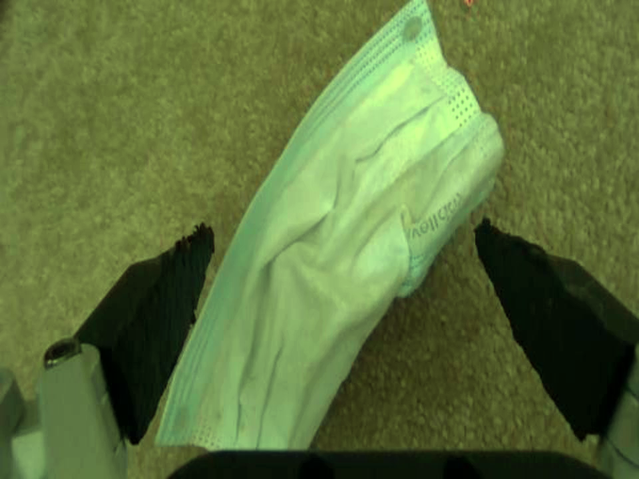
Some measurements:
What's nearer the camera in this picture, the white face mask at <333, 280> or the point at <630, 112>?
The nearer one is the white face mask at <333, 280>.

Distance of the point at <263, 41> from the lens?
Its depth is about 0.168 meters.

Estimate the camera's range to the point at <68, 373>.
About 0.062 meters from the camera.

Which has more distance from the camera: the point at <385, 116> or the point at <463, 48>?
The point at <463, 48> is deeper.

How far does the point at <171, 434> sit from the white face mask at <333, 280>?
They're about 0.072 meters apart.

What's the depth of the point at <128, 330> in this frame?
About 0.073 meters from the camera.

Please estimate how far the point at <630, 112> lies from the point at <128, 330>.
It comes to 0.199 meters.

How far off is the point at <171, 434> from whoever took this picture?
About 0.116 meters.

